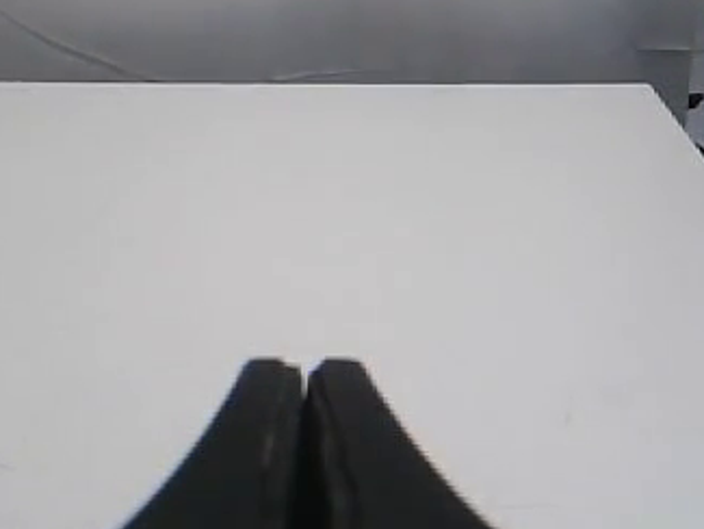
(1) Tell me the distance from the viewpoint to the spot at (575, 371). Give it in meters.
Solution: ~0.458m
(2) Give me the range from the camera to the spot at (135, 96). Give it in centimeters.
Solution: ~68.2cm
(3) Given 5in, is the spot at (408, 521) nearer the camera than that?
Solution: Yes
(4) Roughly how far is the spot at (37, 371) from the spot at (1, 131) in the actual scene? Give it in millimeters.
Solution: ~243mm
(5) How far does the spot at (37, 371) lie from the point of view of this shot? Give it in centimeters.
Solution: ~44.3cm
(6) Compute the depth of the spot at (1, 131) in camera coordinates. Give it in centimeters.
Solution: ~63.4cm
